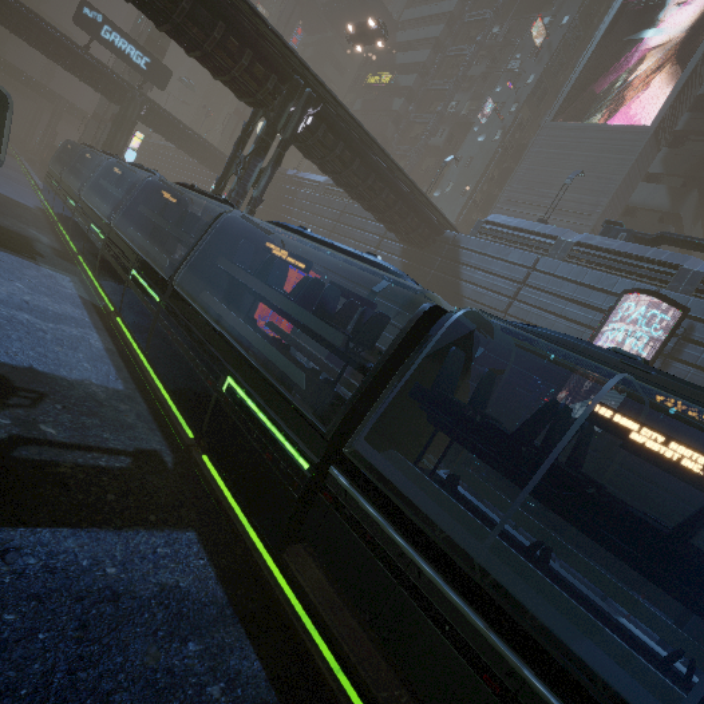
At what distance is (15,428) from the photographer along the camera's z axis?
795 cm

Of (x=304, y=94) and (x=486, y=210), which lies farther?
(x=486, y=210)

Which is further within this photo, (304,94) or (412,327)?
(304,94)

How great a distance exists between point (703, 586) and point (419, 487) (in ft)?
9.42

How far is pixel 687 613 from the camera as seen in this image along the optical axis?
7.24 meters

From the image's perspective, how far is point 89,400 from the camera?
10.4 metres

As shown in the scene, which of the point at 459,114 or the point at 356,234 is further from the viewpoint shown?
the point at 459,114

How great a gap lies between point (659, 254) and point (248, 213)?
1986cm

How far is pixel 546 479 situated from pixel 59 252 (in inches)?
1080

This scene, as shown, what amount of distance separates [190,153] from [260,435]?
46901 mm

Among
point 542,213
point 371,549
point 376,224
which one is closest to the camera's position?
point 371,549

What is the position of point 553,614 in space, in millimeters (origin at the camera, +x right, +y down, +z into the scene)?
(1875, 2463, 3968)

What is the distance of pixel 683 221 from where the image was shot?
113 ft

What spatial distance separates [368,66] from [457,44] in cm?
1319

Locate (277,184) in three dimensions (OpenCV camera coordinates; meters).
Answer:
(-7.86, -17.46, 45.35)

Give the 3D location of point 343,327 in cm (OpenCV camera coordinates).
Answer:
(-23, -57, 1022)

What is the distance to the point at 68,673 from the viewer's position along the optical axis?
15.0 ft

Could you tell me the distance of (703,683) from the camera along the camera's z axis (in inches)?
129

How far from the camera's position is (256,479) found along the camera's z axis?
756cm

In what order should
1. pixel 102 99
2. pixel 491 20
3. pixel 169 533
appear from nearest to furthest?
pixel 169 533
pixel 491 20
pixel 102 99

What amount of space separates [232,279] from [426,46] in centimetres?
5407

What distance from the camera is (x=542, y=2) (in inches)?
1917

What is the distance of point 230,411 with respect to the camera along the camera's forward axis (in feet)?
28.1
